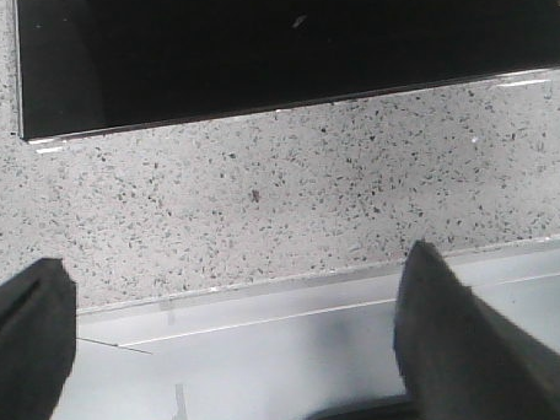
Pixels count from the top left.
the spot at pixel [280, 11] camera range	0.31m
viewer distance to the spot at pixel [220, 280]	0.28m
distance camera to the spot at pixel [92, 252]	0.28m
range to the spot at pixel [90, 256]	0.28m
